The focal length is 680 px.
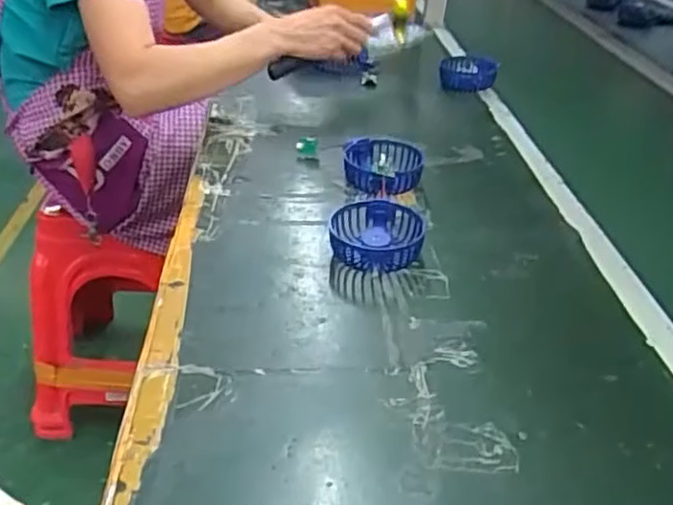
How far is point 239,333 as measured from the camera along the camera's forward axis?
541 millimetres

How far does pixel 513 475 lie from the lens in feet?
1.407

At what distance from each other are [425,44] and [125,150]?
57.2 cm

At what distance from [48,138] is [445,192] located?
0.605 metres

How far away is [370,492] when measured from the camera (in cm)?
41.8

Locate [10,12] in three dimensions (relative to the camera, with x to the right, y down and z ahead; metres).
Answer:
(-0.430, -0.315, 0.903)

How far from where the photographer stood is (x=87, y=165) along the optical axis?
1018 millimetres

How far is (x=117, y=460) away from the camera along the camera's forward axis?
17.13 inches

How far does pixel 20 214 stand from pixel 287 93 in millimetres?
1294

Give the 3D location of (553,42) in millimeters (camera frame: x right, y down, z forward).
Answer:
(460, -446, 1448)

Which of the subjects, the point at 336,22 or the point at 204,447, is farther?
the point at 336,22

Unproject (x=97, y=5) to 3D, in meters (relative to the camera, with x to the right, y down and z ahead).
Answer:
(-0.292, -0.303, 0.839)

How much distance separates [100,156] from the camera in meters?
1.032

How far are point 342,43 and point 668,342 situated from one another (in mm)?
579

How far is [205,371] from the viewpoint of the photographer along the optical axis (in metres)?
0.500

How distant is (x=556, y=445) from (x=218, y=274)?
1.022 feet

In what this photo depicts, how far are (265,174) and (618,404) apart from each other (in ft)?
1.452

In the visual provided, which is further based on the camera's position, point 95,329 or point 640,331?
point 95,329

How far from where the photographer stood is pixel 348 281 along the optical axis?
60.8 centimetres

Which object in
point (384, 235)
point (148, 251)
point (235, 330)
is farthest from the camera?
point (148, 251)

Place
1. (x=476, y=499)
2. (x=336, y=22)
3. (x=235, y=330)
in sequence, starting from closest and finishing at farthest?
(x=476, y=499) < (x=235, y=330) < (x=336, y=22)

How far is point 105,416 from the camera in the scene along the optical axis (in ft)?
4.718

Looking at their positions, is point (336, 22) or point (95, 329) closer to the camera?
point (336, 22)
